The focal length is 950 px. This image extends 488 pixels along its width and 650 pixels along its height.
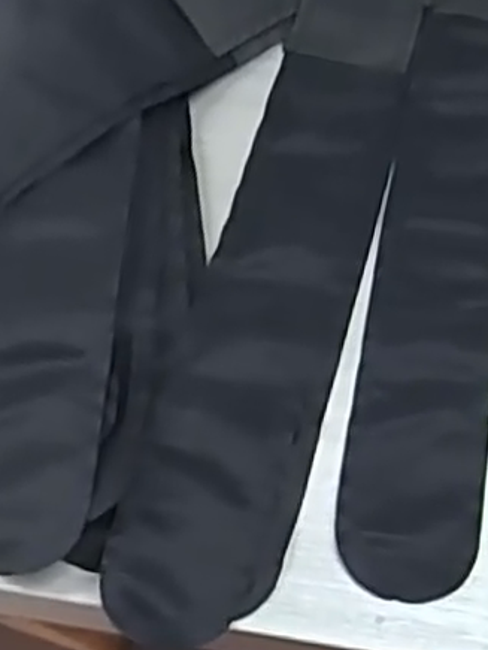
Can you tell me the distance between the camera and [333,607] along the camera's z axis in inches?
16.93

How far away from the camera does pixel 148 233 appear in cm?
48.9

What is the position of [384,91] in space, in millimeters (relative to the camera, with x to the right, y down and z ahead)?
(82, -135, 542)

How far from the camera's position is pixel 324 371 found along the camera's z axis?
0.476 meters

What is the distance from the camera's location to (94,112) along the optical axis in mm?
510

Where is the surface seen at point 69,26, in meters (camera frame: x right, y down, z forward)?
(-0.097, -0.167, 0.526)

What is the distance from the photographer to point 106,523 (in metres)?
0.438

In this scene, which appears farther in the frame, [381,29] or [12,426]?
[381,29]

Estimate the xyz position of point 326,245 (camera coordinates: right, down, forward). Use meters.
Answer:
(0.044, -0.043, 0.506)

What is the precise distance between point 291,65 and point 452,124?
10.3 centimetres

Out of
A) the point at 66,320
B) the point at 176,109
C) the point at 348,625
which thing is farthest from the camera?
the point at 176,109

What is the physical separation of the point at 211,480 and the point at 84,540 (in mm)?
63

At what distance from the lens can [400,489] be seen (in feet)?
1.464

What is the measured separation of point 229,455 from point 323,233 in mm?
133

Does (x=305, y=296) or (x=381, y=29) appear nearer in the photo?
(x=305, y=296)

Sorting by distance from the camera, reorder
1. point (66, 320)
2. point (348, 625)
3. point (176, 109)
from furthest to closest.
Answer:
point (176, 109), point (66, 320), point (348, 625)

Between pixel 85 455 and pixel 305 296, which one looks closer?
pixel 85 455

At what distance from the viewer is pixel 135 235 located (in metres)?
0.485

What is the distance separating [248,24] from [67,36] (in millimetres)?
106

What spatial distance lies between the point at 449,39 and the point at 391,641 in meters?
0.340

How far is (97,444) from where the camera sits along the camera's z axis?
17.34 inches

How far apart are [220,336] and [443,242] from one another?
13.1cm

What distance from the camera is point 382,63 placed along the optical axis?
551 mm
